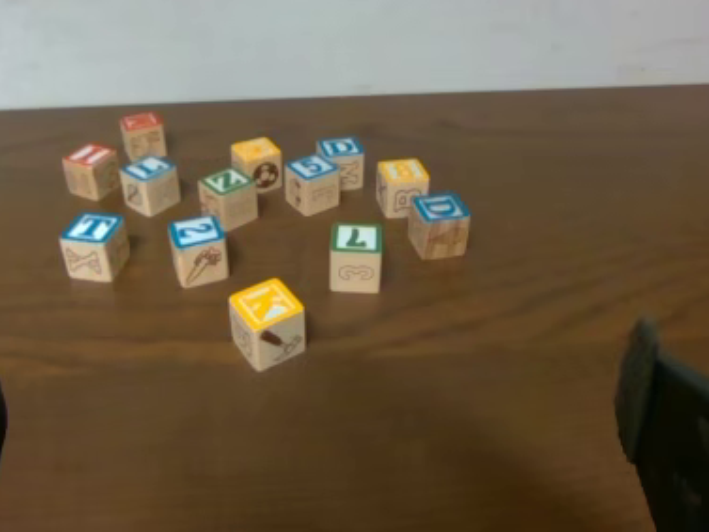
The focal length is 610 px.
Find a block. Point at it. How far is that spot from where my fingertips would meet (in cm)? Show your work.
Where the fingertips would meet: pixel (303, 415), depth ≈ 9.5 cm
Block: pixel (266, 307), depth ≈ 30.9 cm
Forward = object depth − fingertip depth = 30.9 − 9.5 = 21.4 cm
Right of the fingertips ≈ -1.9 cm
Down from the fingertips ≈ 2.4 cm
Distance = √(forward² + right² + down²) = √(21.4² + (-1.9)² + 2.4²) = 21.6 cm
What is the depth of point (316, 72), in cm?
61.2
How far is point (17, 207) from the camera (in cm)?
45.1
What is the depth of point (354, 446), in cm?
27.4
